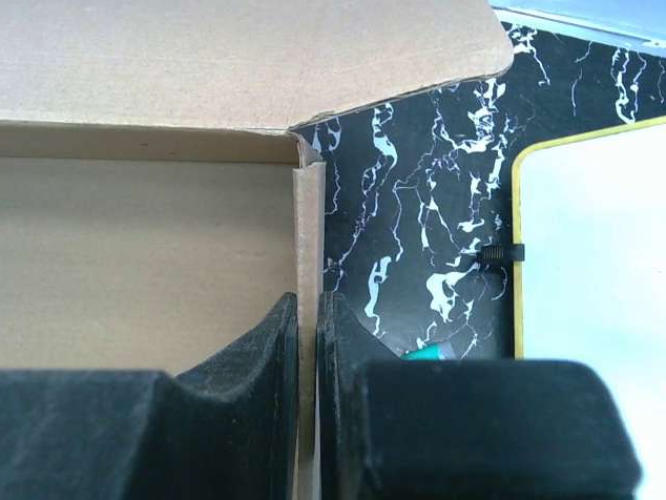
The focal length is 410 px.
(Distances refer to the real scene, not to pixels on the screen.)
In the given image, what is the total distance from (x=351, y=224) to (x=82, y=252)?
21.7cm

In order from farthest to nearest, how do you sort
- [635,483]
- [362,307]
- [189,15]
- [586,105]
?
[586,105] → [362,307] → [189,15] → [635,483]

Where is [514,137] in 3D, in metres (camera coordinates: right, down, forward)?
(0.165, -0.103, 0.374)

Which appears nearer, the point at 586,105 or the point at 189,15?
the point at 189,15

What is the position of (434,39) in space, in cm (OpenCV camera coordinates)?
(3.0, -6.3, 12.2)

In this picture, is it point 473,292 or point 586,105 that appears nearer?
point 473,292

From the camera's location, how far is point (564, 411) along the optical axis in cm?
3.2

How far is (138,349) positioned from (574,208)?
11.58 inches

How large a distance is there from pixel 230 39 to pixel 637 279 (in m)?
0.275

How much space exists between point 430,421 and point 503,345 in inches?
12.58

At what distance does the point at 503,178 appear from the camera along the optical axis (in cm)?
36.2

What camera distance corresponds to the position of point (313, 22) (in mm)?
136

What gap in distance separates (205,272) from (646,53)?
1.539ft

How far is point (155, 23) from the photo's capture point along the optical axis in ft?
0.481

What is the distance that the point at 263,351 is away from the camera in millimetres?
87

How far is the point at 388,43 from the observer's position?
0.125 m

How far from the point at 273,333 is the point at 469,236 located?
0.925 feet

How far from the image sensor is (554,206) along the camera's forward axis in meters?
0.306

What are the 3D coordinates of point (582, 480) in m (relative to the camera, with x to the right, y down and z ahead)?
(0.018, 0.016, 0.029)

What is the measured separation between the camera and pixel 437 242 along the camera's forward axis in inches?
13.62

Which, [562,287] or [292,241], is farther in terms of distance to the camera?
[562,287]

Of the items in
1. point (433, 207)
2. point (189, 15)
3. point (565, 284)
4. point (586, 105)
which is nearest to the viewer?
point (189, 15)

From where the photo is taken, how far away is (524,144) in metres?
0.372
